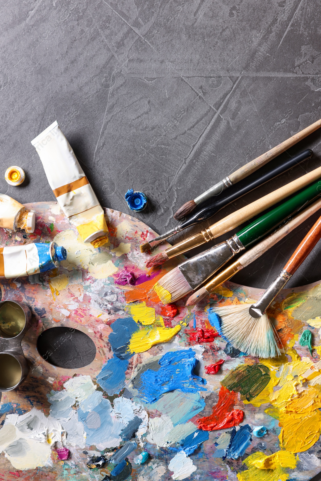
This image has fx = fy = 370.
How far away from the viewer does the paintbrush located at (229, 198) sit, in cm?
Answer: I'd estimate 29.0 centimeters.
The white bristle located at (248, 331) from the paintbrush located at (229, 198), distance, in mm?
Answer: roughly 105 millimeters
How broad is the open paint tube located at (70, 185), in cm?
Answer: I'd estimate 3.0 centimeters.
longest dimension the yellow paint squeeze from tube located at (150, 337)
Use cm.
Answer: Estimated 4.5 centimeters.
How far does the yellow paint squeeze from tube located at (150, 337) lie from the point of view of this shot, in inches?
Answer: The camera is 12.1 inches from the yellow paint squeeze from tube located at (150, 337).
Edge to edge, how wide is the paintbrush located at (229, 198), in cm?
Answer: Probably around 0.7 centimeters.
